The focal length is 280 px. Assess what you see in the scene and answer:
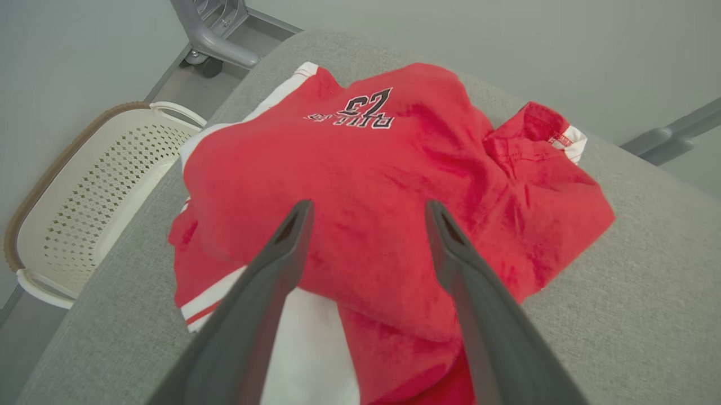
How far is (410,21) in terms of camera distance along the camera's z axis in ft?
1.781

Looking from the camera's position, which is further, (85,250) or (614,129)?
(614,129)

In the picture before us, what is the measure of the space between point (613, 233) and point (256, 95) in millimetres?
353

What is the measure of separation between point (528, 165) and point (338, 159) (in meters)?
0.124

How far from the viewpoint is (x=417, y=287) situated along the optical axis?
0.133 meters

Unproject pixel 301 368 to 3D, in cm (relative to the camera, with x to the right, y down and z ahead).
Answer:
(-2.9, 8.6, 13.3)

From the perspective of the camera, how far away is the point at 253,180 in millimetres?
133

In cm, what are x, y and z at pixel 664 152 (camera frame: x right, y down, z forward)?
(64.5, -8.7, 55.3)

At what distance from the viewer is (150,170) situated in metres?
0.533

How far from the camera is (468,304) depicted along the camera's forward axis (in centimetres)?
6.8

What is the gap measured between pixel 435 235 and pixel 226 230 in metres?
0.101

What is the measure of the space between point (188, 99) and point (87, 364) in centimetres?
61.2

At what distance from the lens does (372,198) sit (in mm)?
133

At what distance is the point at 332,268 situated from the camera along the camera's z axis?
12.0 cm

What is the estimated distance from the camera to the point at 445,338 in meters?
0.138

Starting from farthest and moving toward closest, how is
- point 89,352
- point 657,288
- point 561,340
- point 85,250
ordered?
point 85,250 > point 657,288 > point 561,340 > point 89,352

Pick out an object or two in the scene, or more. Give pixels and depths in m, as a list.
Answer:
- cream perforated basket (84, 186): 0.439 m
- white panel (310, 342): 0.136 m
- garment (382, 186): 0.136 m

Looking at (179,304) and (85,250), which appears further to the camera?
(85,250)
